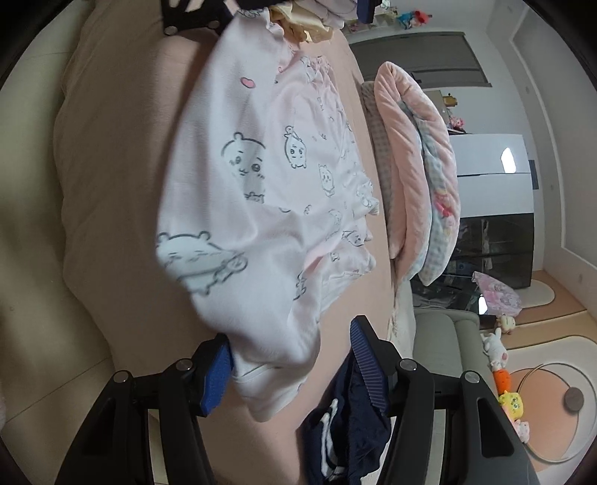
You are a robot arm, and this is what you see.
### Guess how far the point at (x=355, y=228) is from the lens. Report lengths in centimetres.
Roughly 32.9 centimetres.

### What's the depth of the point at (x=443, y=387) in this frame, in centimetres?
Looks like 6.2 centimetres.

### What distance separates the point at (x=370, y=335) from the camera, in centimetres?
It's roughly 9.6 centimetres from the lens.

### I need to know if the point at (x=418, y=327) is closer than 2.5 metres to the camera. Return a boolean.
true

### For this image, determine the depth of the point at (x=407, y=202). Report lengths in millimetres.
About 776 millimetres from the camera.

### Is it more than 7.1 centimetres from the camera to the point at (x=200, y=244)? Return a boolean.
true

